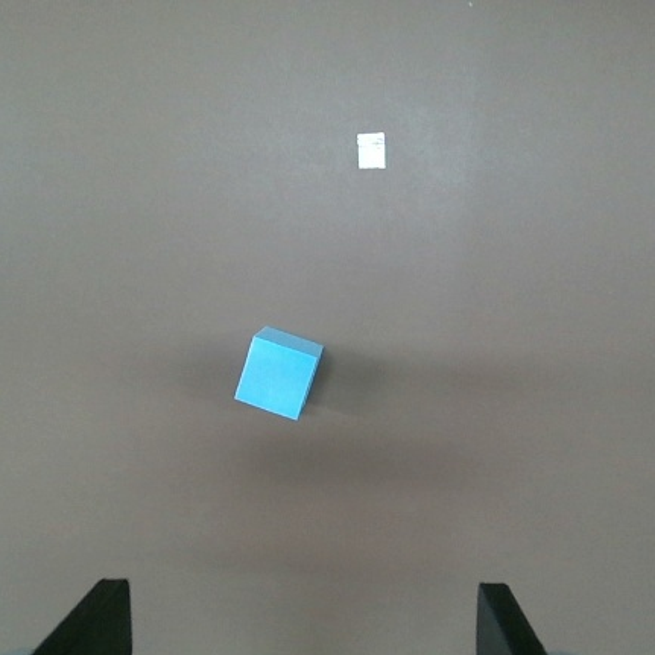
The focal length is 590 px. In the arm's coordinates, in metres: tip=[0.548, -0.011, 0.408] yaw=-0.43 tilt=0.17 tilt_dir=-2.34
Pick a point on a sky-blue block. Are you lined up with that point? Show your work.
Sky-blue block: at (283, 360)
Where the gripper would land: (356, 332)
Gap right in the picture: about -0.061 m
Gap up in the picture: about -0.014 m
Picture right, in the arm's axes = (cos(yaw), sin(yaw)) = (cos(-0.43), sin(-0.43)) = (0.909, -0.417)
Picture up, in the arm's axes = (-sin(yaw), cos(yaw)) = (0.417, 0.909)
Move = gap right * picture right + gap up * picture up = -0.061 * (0.909, -0.417) + (-0.014) * (0.417, 0.909) = (-0.061, 0.013) m
Goal = tip + move = (0.548, -0.011) + (-0.061, 0.013) = (0.487, 0.002) m
Length of the move = sqrt((-0.061)^2 + 0.013^2) = 0.062 m
Lined up (within 0.02 m)? 0.062 >= 0.02, so no
